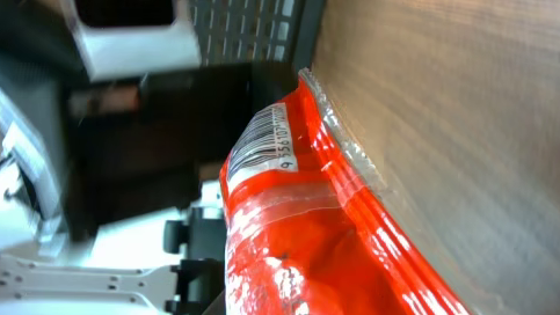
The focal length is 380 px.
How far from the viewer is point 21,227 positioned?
30.1 centimetres

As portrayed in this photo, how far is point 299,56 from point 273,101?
45.6 cm

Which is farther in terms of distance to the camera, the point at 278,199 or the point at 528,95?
the point at 528,95

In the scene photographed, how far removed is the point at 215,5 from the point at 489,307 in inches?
19.81

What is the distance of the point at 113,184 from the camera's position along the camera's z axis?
0.18m

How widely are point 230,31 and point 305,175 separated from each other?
1.692 feet

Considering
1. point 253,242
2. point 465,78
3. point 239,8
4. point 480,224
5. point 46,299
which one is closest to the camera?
point 253,242

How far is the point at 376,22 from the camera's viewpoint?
14.27 inches

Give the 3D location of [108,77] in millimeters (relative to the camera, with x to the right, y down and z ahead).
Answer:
(-78, -37, 177)

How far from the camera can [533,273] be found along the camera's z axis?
0.529 ft

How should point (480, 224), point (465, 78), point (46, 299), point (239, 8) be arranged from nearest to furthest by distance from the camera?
point (480, 224) < point (465, 78) < point (46, 299) < point (239, 8)

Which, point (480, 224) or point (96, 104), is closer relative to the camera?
point (96, 104)

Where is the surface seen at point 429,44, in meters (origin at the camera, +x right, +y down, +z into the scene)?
(0.108, -0.082, 0.265)

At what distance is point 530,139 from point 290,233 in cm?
15.3

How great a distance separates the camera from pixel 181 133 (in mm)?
186

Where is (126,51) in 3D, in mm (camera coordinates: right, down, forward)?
(-68, -47, 172)

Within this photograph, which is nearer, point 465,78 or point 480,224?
point 480,224

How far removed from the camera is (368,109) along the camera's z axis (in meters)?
0.36

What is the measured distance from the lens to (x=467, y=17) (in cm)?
22.6

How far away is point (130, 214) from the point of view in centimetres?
18.2

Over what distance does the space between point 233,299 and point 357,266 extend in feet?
0.08

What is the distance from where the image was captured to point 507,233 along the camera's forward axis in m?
0.18

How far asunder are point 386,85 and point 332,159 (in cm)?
25.6
